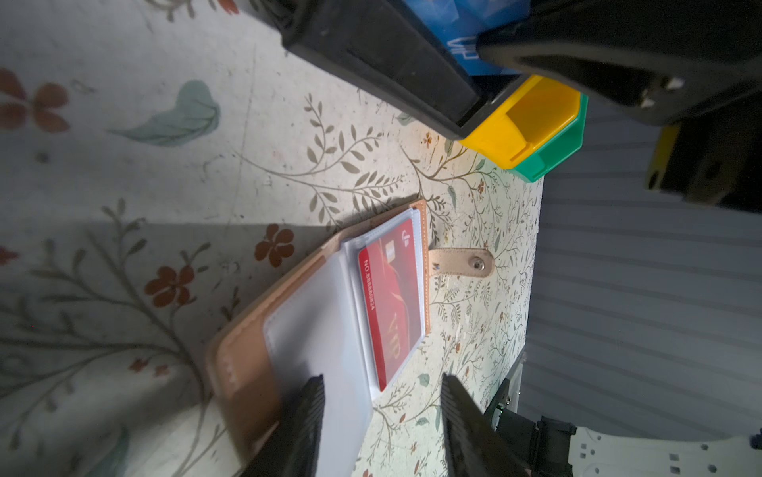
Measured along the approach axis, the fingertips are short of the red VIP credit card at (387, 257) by 6.6 cm.
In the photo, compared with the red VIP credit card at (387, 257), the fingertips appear lower.
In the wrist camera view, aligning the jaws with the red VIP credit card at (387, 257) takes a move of 0.4 cm to the right and 1.2 cm up.
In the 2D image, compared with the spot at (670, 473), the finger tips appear higher.
